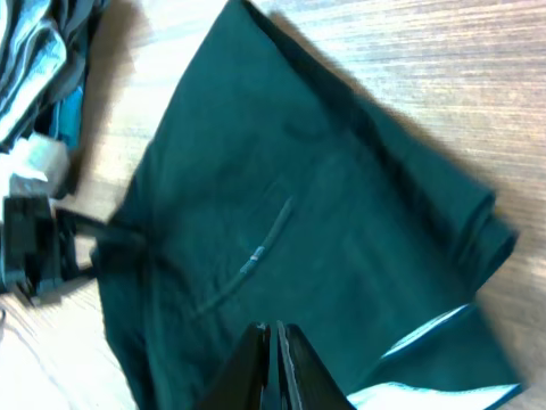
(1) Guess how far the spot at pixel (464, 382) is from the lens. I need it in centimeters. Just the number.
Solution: 18.0
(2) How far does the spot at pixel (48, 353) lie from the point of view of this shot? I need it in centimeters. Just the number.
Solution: 42.9
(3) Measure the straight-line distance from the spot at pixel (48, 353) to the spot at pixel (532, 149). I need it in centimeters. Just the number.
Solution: 50.5
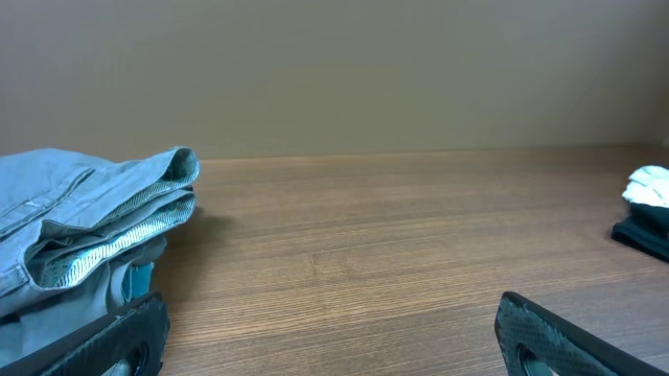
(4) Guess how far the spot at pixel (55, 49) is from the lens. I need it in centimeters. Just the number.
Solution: 46.2
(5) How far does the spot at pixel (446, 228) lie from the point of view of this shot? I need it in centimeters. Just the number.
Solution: 45.0
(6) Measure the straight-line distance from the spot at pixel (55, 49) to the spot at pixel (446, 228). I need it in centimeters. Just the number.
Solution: 58.6
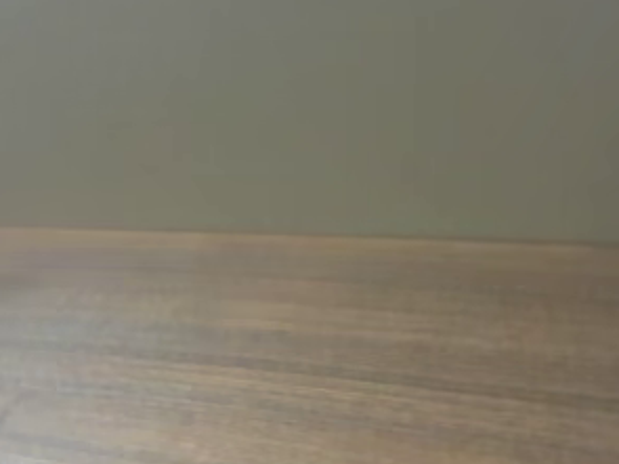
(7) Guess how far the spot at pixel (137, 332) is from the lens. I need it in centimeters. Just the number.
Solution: 53.6
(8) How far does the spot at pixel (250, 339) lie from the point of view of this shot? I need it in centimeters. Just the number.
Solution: 50.5
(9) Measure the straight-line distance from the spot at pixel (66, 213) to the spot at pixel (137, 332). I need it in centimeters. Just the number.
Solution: 29.2
